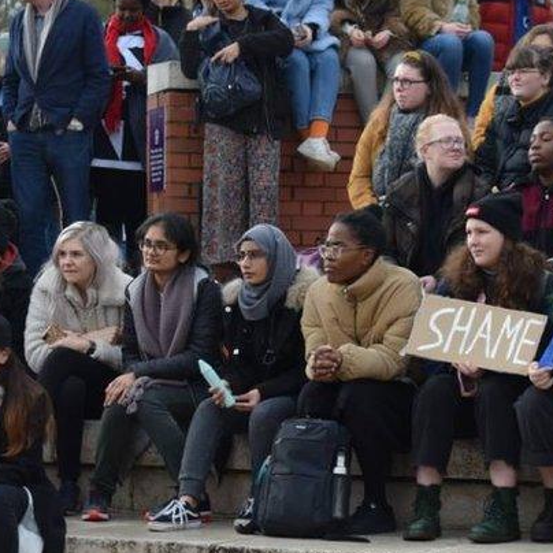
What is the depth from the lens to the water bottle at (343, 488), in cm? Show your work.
Edge pixels: (342, 449), (342, 520)
True size across the view ≈ 31.8 cm
Apparent size = 520 - 449 = 71 px
Focal length ≈ 2250 px
Depth = focal length * true size / apparent size = 2250 * 31.8 / 71 = 1007.7 cm
